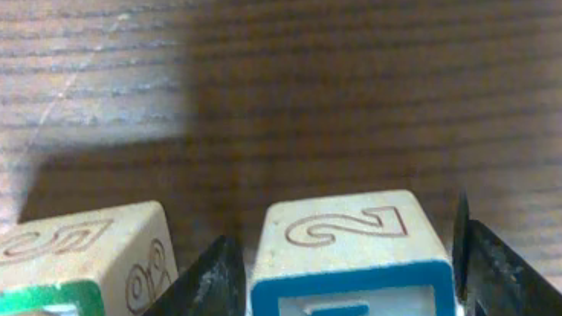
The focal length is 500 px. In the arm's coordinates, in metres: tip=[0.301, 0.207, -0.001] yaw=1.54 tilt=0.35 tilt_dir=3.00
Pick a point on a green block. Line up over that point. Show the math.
Green block: at (25, 301)
Spot straight below the gripper: (339, 274)
Offset right in the image ≈ -0.045 m
Offset up in the image ≈ 0.008 m (as if seen from straight overhead; perspective puts the point's pixel below the landing spot)
Image right, in the arm's axes = (cos(yaw), sin(yaw)) = (cos(1.54), sin(1.54)) = (0.031, 1.000)
Image up, in the arm's axes = (-sin(yaw), cos(yaw)) = (-1.000, 0.031)
Move = offset right × image right + offset up × image up = -0.045 × (0.031, 1.000) + 0.008 × (-1.000, 0.031) = (-0.009, -0.045) m
New position = tip + move = (0.301, 0.207) + (-0.009, -0.045) = (0.292, 0.162) m
Length of the move = √((-0.009)² + (-0.045)²) = 0.046 m
Lined up before moving (within 0.02 m)? 0.046 ≥ 0.02, so no
